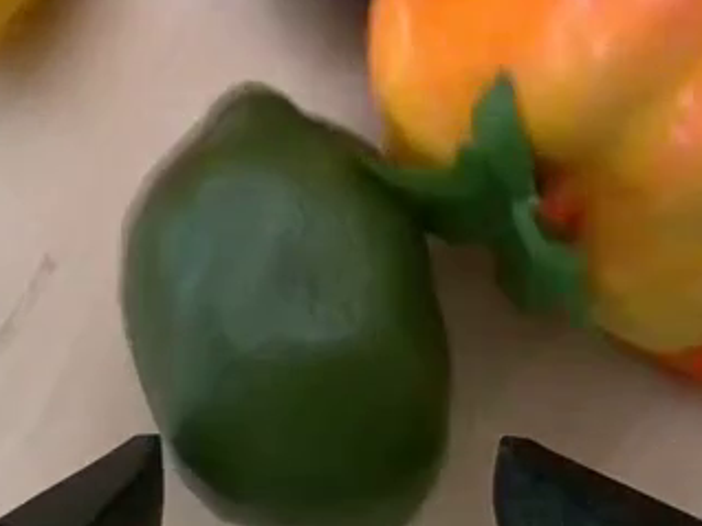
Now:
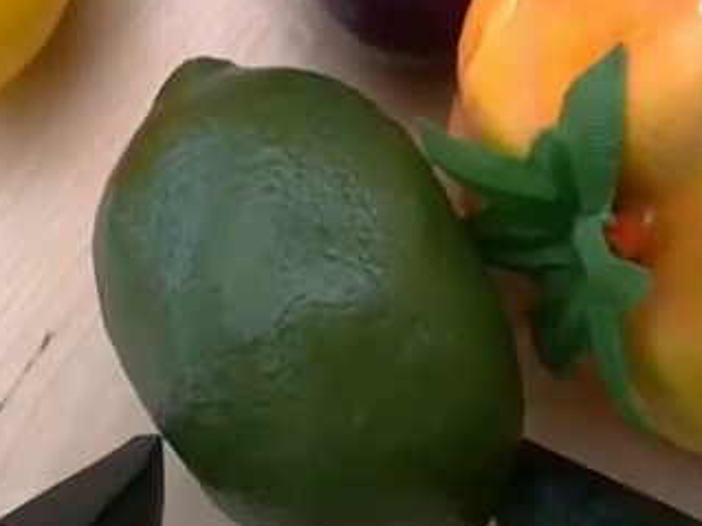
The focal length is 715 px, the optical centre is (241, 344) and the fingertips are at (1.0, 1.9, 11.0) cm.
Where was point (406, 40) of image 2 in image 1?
out of view
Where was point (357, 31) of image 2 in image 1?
out of view
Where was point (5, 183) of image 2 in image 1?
[3, 123]
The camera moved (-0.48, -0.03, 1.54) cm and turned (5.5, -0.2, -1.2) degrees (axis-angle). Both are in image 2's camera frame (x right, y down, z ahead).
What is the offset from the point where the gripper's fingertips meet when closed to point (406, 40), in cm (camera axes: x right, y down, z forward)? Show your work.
Same point in image 1: out of view, so can't triangulate
Depth ~ 10.9 cm
Right of the camera = (x - centre x) * depth / focal length = (406 - 241) * 10.9 / 715 = 2.5 cm
Down from the camera = (y - centre y) * depth / focal length = (40 - 344) * 10.9 / 715 = -4.6 cm
From the fingertips = (right, down, depth) - fingertips = (2.5, -4.6, 10.9) - (1.0, 1.9, 11.0) = (1.5, -6.5, -0.1) cm
Between the fingers? no
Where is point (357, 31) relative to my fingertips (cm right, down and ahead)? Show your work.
Same point in image 1: out of view, so can't triangulate
Depth ~ 11.1 cm
Right of the camera = (x - centre x) * depth / focal length = (357 - 241) * 11.1 / 715 = 1.8 cm
Down from the camera = (y - centre y) * depth / focal length = (31 - 344) * 11.1 / 715 = -4.9 cm
From the fingertips = (right, down, depth) - fingertips = (1.8, -4.9, 11.1) - (1.0, 1.9, 11.0) = (0.8, -6.8, 0.1) cm
Between the fingers? no
